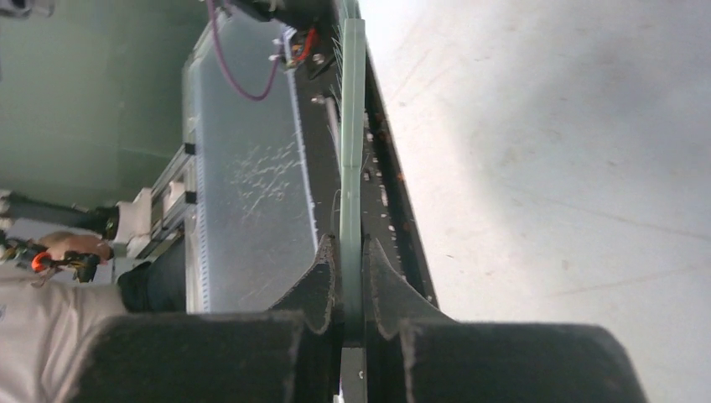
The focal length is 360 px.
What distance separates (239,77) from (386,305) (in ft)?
2.346

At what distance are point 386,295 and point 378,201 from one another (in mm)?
309

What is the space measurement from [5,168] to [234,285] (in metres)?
1.566

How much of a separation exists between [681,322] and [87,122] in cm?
179.7

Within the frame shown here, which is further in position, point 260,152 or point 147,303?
point 147,303

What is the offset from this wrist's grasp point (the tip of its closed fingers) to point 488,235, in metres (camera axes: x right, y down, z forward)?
(0.110, 0.011, 0.152)

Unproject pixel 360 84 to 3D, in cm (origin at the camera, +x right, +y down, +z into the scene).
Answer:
(0.1, -5.0, 15.5)

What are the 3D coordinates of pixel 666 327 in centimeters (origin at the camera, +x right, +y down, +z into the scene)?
(18.4, 7.5, 21.4)

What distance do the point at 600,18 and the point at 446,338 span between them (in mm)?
316

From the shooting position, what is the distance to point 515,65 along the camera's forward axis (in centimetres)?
30.1

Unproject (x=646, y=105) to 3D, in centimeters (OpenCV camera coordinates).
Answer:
(18.8, -6.3, 23.3)

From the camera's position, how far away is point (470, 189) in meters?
0.318

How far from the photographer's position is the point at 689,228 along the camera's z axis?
211 millimetres

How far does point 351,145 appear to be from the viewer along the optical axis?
6.27 inches

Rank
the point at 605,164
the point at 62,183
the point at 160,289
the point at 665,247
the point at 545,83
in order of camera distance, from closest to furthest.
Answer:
the point at 665,247 → the point at 605,164 → the point at 545,83 → the point at 160,289 → the point at 62,183

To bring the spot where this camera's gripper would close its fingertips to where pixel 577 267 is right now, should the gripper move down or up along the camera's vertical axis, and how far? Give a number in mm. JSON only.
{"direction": "down", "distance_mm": 29}

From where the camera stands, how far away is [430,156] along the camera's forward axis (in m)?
0.354

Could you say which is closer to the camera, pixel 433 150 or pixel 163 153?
pixel 433 150

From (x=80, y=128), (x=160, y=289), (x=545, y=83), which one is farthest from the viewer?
(x=80, y=128)

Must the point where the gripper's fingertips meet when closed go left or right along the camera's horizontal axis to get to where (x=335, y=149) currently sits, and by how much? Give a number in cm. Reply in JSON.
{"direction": "left", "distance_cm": 2.7}

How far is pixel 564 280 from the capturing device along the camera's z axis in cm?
25.6

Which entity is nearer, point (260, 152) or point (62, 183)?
point (260, 152)

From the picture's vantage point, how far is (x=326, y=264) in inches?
4.23

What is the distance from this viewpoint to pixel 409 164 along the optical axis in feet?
1.219

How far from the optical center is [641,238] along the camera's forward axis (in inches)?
8.93

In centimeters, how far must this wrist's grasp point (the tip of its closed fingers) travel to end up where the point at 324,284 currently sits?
5.8

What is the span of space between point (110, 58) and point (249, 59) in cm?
90.4
